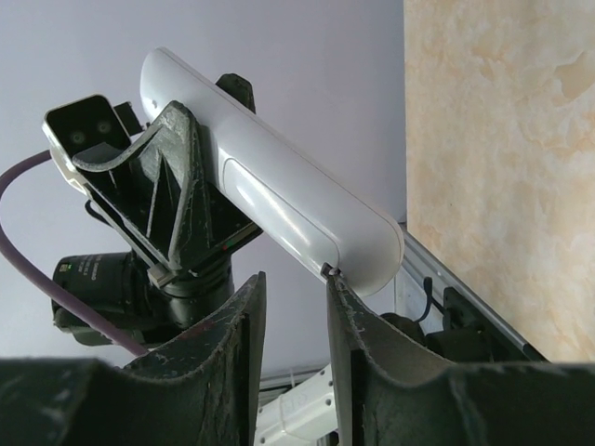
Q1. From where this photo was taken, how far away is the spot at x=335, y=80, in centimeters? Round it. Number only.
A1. 62

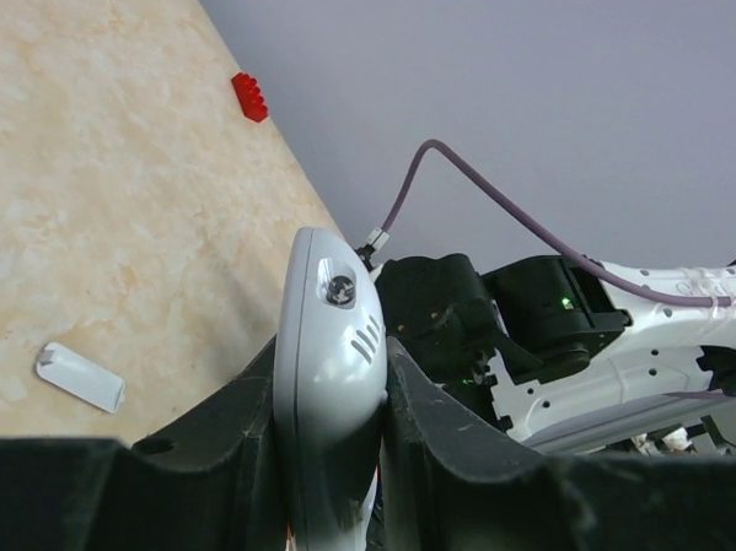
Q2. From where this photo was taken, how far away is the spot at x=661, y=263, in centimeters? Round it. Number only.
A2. 77

